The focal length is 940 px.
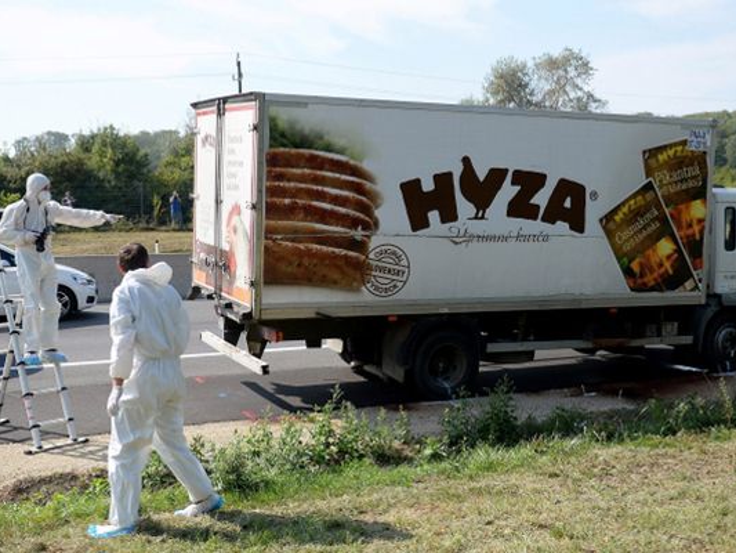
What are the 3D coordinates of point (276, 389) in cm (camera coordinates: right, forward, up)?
(-111, 1153, -137)

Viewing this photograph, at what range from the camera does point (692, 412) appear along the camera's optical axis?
29.4 feet

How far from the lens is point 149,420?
6.10m

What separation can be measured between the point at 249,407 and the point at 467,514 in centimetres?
474

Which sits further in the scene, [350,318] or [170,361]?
[350,318]

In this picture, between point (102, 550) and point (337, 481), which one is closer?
point (102, 550)

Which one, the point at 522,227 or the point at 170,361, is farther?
the point at 522,227

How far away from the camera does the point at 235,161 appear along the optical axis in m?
10.3

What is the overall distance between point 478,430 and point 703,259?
549 cm

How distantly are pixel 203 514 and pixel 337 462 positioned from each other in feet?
5.76

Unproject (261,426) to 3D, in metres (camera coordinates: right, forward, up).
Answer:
(-0.92, 8.16, -1.29)

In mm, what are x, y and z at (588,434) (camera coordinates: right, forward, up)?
(1982, 8420, -1418)

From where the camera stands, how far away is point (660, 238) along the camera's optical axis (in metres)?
12.0

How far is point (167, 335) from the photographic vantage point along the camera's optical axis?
6078 mm

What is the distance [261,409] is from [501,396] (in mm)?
3048

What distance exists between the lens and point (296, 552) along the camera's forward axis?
5571 mm

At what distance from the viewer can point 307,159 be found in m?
9.86

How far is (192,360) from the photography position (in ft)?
43.1

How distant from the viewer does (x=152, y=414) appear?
609cm

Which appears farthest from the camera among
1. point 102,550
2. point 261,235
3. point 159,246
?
point 159,246

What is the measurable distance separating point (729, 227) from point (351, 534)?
28.4ft

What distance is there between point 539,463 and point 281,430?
248 cm

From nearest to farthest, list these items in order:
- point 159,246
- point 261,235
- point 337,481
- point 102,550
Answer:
point 102,550 < point 337,481 < point 261,235 < point 159,246
